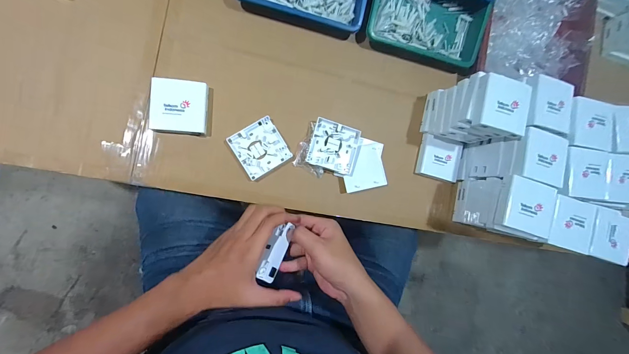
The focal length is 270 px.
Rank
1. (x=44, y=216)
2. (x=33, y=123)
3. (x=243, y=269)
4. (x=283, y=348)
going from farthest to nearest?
(x=44, y=216)
(x=33, y=123)
(x=243, y=269)
(x=283, y=348)

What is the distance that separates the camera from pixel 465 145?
554mm

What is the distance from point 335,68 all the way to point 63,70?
472 mm

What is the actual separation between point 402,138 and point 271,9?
0.353 m

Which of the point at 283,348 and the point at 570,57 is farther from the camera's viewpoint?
the point at 570,57

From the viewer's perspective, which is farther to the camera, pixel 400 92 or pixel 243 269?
pixel 400 92

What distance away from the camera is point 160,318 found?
0.318 m

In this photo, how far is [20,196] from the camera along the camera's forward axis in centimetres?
100.3

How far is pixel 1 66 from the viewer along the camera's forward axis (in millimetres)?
414

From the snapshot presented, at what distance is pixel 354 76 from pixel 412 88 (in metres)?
0.122

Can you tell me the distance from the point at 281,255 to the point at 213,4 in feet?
1.492

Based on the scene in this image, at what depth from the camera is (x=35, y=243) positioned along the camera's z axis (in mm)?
1029

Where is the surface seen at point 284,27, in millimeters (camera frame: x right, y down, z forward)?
(-59, -294, 527)

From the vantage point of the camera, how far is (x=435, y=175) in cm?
54.7

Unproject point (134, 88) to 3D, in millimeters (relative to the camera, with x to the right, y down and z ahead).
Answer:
(-308, -151, 459)

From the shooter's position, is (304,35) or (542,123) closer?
(542,123)

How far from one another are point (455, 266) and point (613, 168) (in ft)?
4.243

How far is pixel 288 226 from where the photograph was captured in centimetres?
38.9

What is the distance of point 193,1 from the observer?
18.72 inches

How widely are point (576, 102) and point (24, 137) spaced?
0.895m

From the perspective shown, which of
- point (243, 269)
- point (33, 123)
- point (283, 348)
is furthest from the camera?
point (33, 123)

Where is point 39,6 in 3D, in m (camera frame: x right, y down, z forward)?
(-0.435, -0.270, 0.425)

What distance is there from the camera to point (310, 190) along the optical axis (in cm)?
50.6
